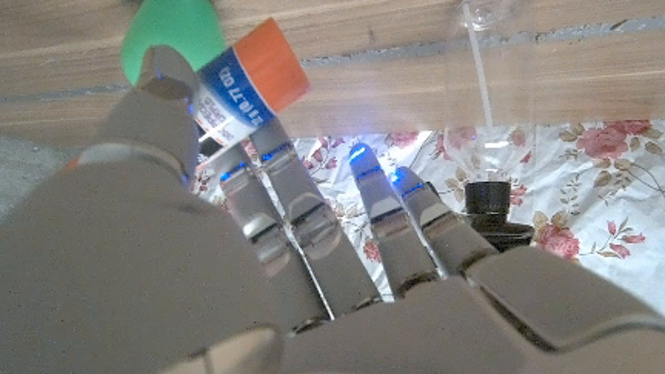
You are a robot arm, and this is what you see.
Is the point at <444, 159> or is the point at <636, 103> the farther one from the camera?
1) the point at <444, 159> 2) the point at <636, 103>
1)
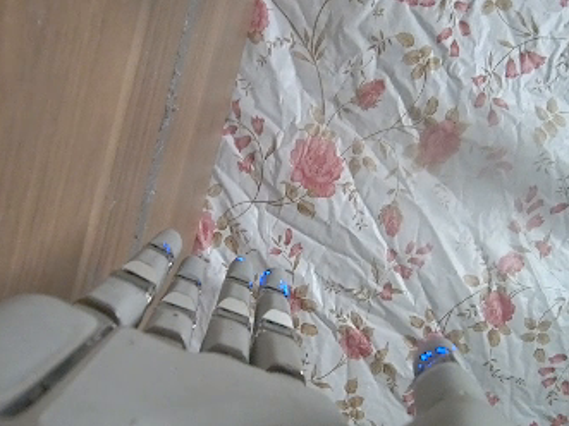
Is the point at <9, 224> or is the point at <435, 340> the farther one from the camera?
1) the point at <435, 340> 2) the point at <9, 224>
1)
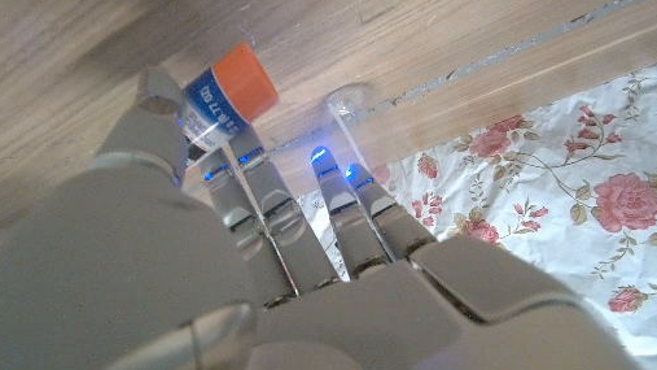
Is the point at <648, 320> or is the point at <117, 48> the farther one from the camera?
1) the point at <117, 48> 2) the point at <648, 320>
2)
